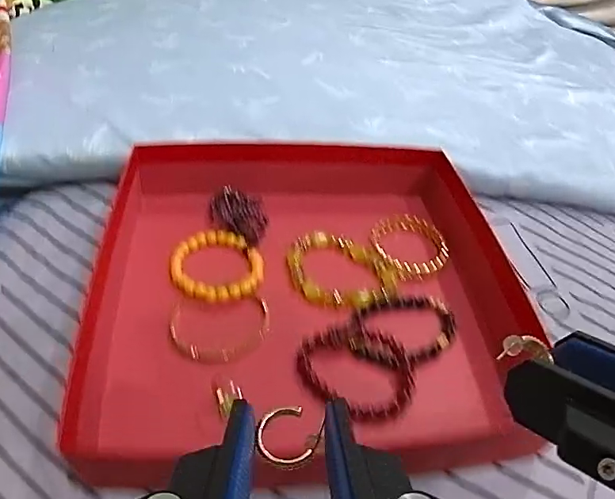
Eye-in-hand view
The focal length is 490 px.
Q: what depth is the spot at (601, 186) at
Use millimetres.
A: 416 millimetres
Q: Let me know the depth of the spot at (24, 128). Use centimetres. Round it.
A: 37 centimetres
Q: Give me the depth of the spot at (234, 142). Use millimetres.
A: 353 millimetres
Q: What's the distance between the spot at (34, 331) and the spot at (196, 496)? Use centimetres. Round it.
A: 24 centimetres
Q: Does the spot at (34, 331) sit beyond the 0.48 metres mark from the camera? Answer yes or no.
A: no
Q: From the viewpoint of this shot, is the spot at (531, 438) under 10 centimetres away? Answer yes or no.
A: no
